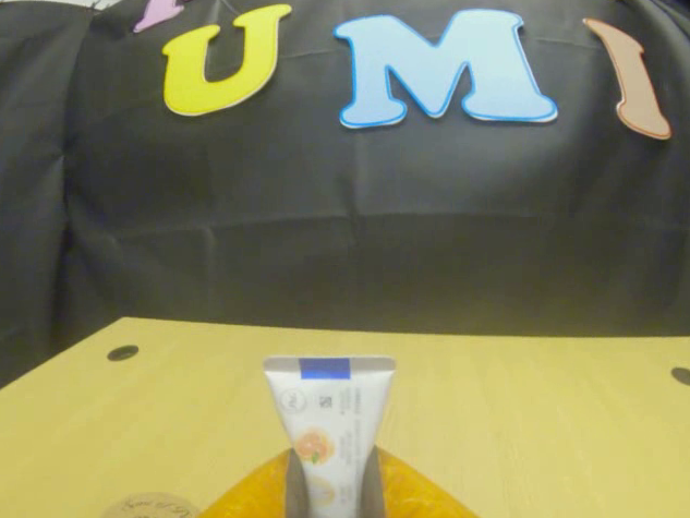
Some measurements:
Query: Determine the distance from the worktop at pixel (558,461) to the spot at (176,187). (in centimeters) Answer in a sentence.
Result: The direct distance between the worktop at pixel (558,461) and the spot at (176,187) works out to 78.8 cm.
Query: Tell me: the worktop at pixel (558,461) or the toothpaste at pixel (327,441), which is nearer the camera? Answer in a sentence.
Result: Looking at the worktop at pixel (558,461) and the toothpaste at pixel (327,441), what sits nearer the lens is the toothpaste.
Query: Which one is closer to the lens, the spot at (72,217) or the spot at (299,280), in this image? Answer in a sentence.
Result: Of the spot at (299,280) and the spot at (72,217), the one nearer the lens is the spot at (299,280).
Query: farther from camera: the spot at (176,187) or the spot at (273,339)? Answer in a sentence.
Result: Of the spot at (176,187) and the spot at (273,339), the one farther from the camera is the spot at (176,187).
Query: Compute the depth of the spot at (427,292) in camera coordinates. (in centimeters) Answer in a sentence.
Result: The photo places the spot at (427,292) at a depth of 56.9 cm.
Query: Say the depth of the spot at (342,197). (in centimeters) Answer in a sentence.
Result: The spot at (342,197) appears at a camera distance of 58.6 cm.
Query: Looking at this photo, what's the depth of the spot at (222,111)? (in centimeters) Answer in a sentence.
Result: The range from the camera to the spot at (222,111) is 62.2 cm.
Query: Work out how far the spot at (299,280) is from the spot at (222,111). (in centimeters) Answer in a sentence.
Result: From the spot at (299,280) to the spot at (222,111) it is 40.8 cm.
